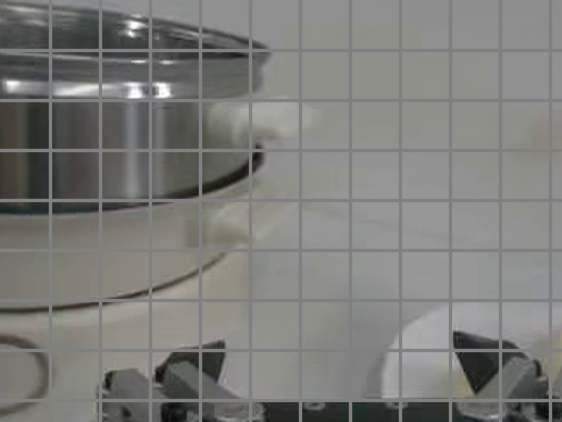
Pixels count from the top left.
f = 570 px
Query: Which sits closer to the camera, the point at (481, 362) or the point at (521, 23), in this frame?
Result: point at (481, 362)
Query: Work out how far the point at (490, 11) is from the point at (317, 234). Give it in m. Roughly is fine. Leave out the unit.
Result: 0.31
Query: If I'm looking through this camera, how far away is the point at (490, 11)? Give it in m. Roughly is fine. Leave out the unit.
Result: 0.58
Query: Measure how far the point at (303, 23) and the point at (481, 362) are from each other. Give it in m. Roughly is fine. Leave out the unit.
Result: 0.54
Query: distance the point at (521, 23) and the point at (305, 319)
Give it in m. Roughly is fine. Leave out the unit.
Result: 0.37
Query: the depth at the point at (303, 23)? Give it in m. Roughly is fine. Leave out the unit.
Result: 0.66
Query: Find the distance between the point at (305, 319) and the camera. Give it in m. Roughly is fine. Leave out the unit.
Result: 0.51
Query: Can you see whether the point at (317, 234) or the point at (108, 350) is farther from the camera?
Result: point at (317, 234)
